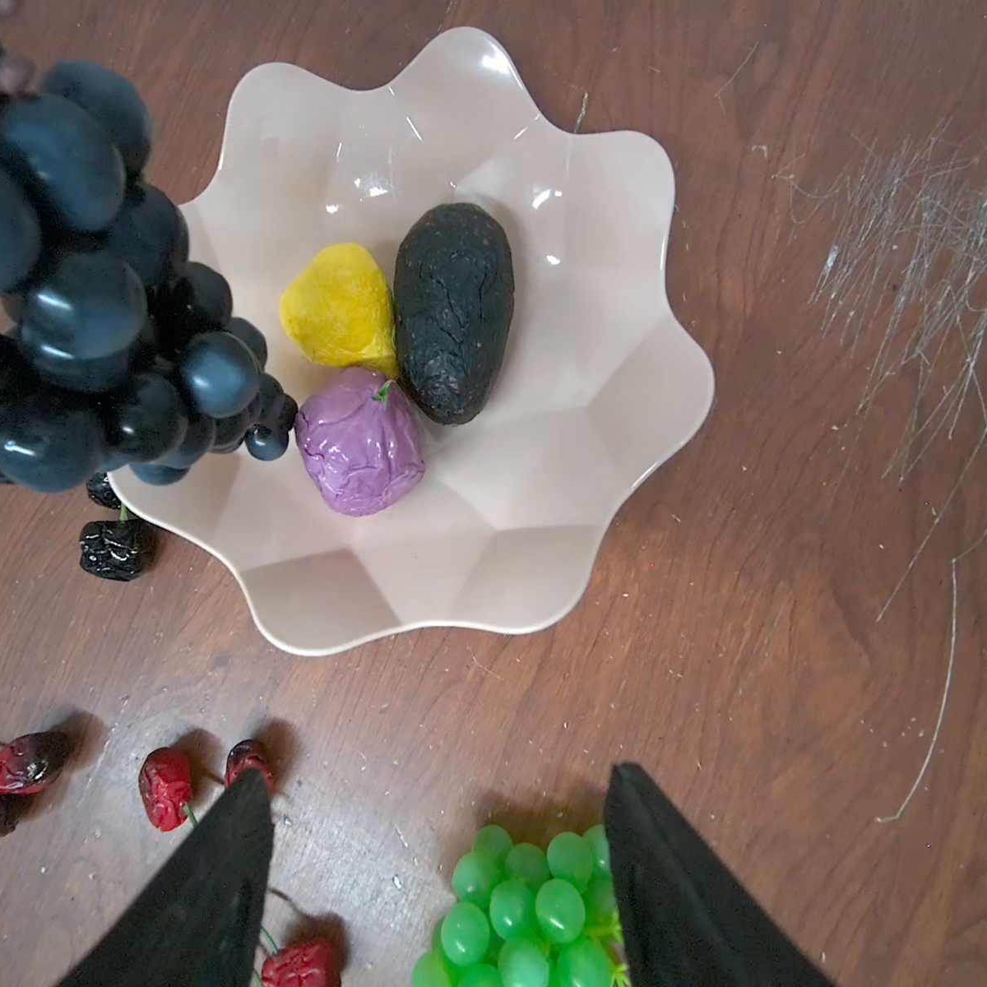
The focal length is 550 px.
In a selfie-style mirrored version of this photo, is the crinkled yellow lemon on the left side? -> no
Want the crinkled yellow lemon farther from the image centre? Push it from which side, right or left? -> right
